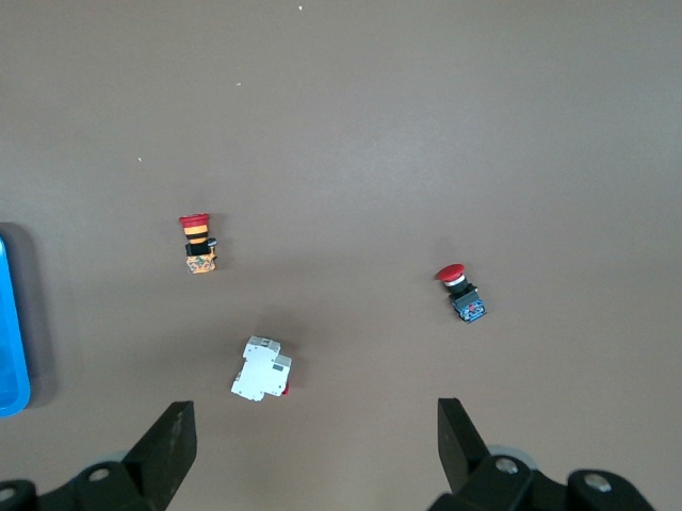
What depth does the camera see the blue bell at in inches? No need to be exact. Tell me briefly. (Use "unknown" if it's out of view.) unknown
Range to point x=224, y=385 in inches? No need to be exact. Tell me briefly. Roughly 23 in.
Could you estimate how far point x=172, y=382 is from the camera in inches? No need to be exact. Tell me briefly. Approximately 23 in.
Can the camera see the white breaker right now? Yes
